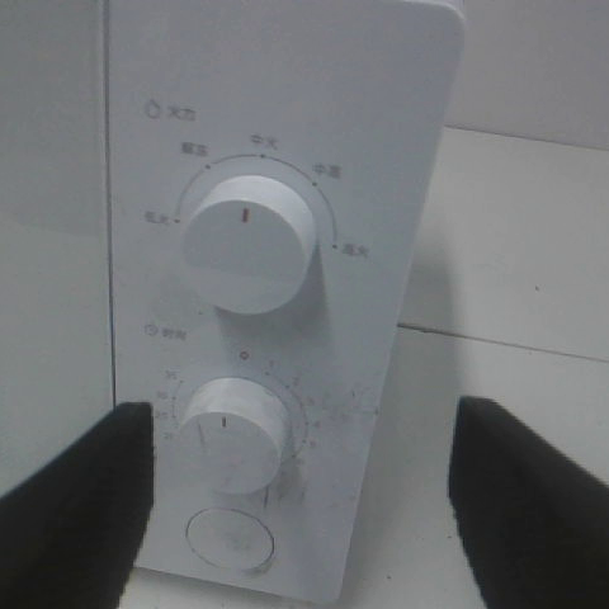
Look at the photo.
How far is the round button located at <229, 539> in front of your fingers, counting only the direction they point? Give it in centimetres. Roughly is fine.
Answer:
10 centimetres
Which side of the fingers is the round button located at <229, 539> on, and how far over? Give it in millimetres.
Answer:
left by 27 millimetres
